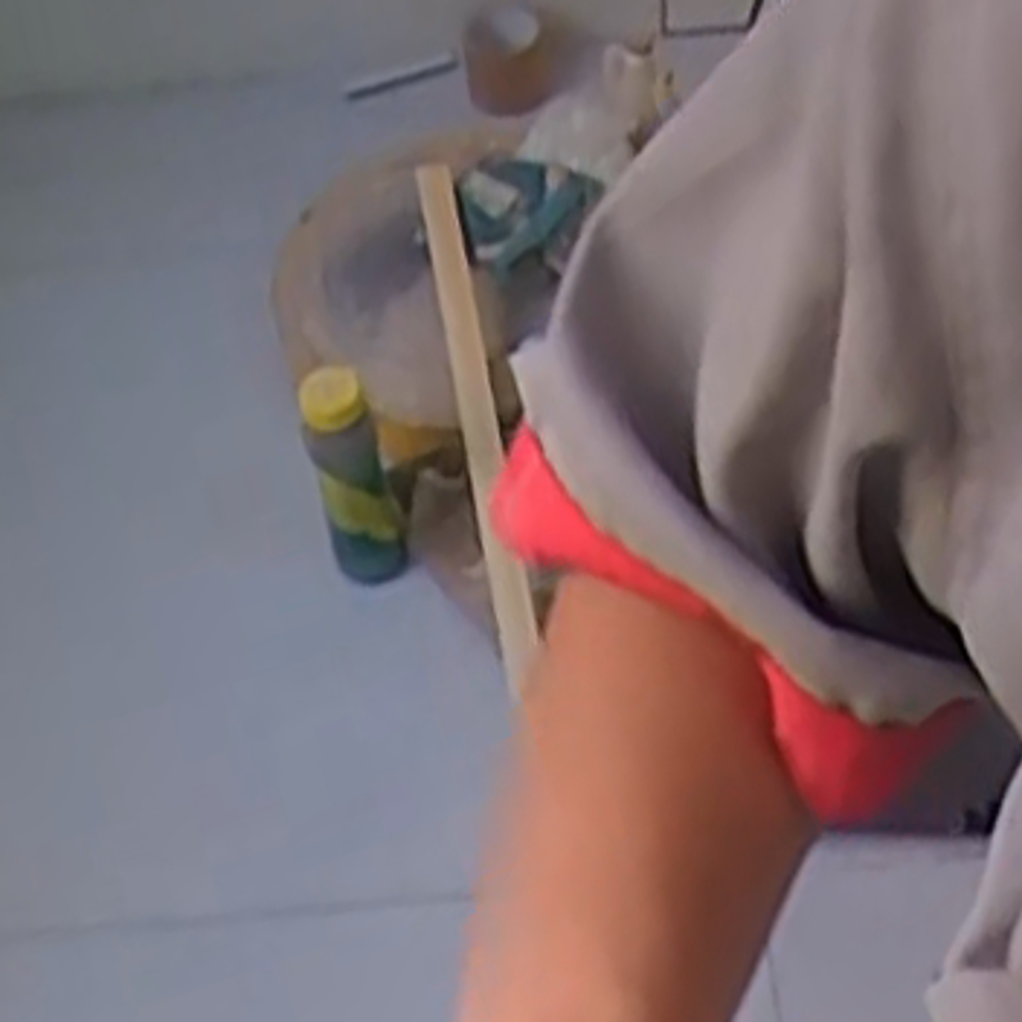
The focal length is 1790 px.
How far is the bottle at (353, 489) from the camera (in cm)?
168.5
